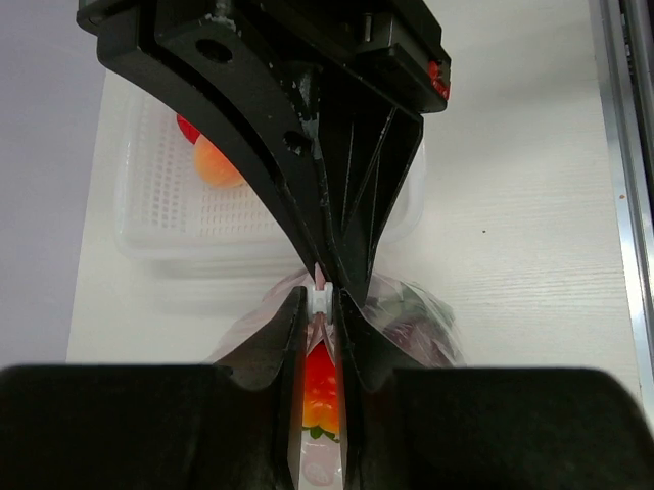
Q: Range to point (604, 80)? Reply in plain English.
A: From the viewpoint of this photo, point (604, 80) is 42.3 cm away.
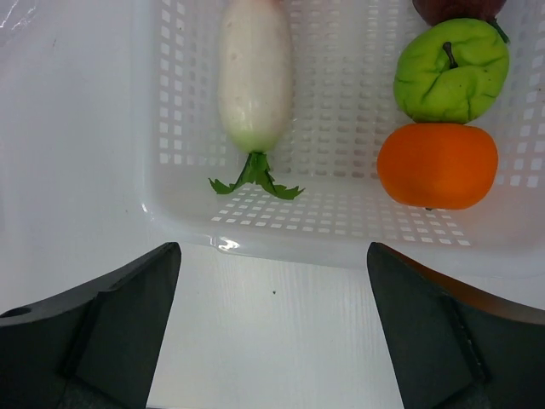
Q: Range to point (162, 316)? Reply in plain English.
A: From the viewpoint of this photo, point (162, 316) is 12.8 cm away.
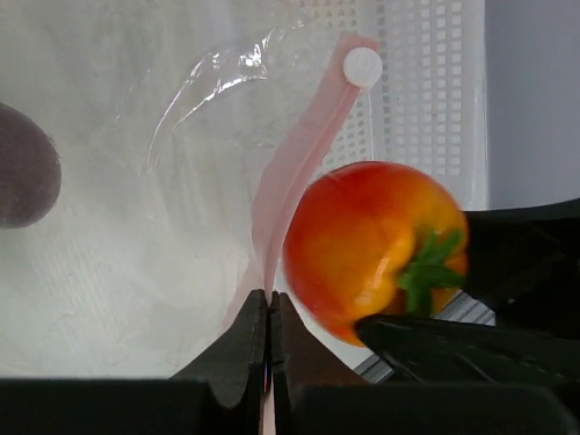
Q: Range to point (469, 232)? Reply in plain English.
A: From the viewpoint of this photo, point (469, 232) is 22.3 cm away.
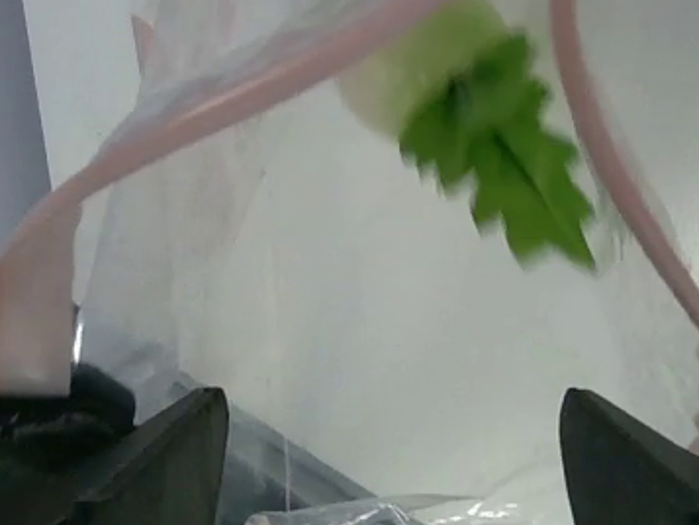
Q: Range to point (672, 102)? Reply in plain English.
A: From the viewpoint of this photo, point (672, 102) is 28.4 cm away.
